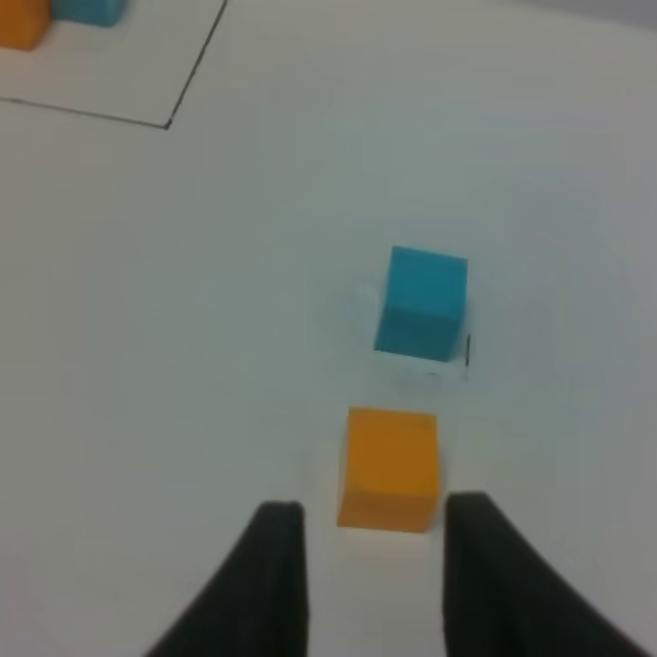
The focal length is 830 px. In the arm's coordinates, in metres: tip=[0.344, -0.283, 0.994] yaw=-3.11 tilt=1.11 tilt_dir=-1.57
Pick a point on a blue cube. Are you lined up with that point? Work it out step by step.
Blue cube: pixel (422, 305)
Where the gripper would land if it went straight down: below the image
Gap right in the image: about 0.061 m
Gap up in the image: about 0.220 m
Image right, in the arm's axes = (cos(yaw), sin(yaw)) = (cos(-3.11), sin(-3.11)) = (-1.000, -0.032)
Image up, in the arm's axes = (-sin(yaw), cos(yaw)) = (0.032, -1.000)
Move = gap right * image right + gap up * image up = 0.061 * (-1.000, -0.032) + 0.220 * (0.032, -1.000) = (-0.054, -0.222) m
Goal = tip + move = (0.344, -0.283) + (-0.054, -0.222) = (0.290, -0.505) m
Distance to move = sqrt((-0.054)^2 + (-0.222)^2) = 0.228 m
Lined up (within 0.02 m)? 0.228 >= 0.02, so no
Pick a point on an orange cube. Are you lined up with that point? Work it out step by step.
Orange cube: pixel (390, 470)
Where the gripper would land if it went straight down: below the image
Gap right in the image: about 0.039 m
Gap up in the image: about 0.128 m
Image right, in the arm's axes = (cos(yaw), sin(yaw)) = (cos(-3.11), sin(-3.11)) = (-1.000, -0.032)
Image up, in the arm's axes = (-sin(yaw), cos(yaw)) = (0.032, -1.000)
Move = gap right * image right + gap up * image up = 0.039 * (-1.000, -0.032) + 0.128 * (0.032, -1.000) = (-0.035, -0.129) m
Goal = tip + move = (0.344, -0.283) + (-0.035, -0.129) = (0.309, -0.412) m
Distance to move = sqrt((-0.035)^2 + (-0.129)^2) = 0.134 m
Lined up (within 0.02 m)? 0.134 >= 0.02, so no
